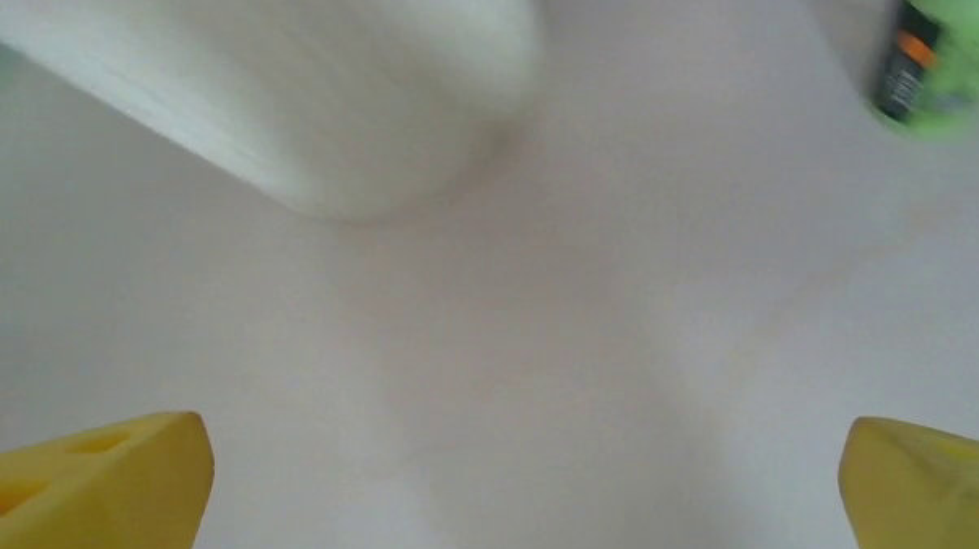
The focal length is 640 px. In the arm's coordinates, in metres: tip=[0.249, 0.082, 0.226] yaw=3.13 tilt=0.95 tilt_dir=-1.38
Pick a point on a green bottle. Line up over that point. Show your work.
Green bottle: pixel (952, 8)
Going straight down, the gripper lands at: (659, 503)
Offset right in the picture ≈ 0.132 m
Offset up in the picture ≈ 0.168 m
Picture right, in the arm's axes = (cos(yaw), sin(yaw)) = (cos(3.13), sin(3.13)) = (-1.000, 0.012)
Picture up, in the arm's axes = (-sin(yaw), cos(yaw)) = (-0.012, -1.000)
Move = offset right · picture right + offset up · picture up = 0.132 · (-1.000, 0.012) + 0.168 · (-0.012, -1.000) = (-0.134, -0.166) m
Goal = tip + move = (0.249, 0.082) + (-0.134, -0.166) = (0.115, -0.084) m
Length of the move = √((-0.134)² + (-0.166)²) = 0.213 m
Already lined up (within 0.02 m)? 0.213 ≥ 0.02, so no
